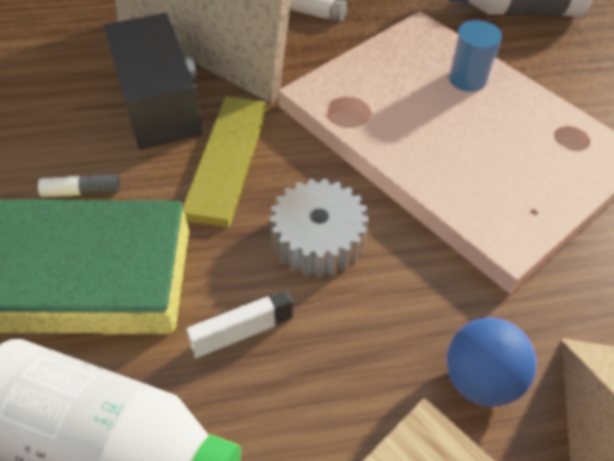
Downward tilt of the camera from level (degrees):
53°
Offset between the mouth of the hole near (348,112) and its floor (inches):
0.5 inches
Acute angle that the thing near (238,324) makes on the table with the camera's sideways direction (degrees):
25°
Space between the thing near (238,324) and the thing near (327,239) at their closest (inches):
0.8 inches
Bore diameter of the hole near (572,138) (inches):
0.9 inches
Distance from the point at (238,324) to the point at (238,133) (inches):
5.5 inches
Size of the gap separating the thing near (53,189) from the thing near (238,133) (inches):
1.6 inches
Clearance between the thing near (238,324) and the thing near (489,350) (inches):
3.0 inches
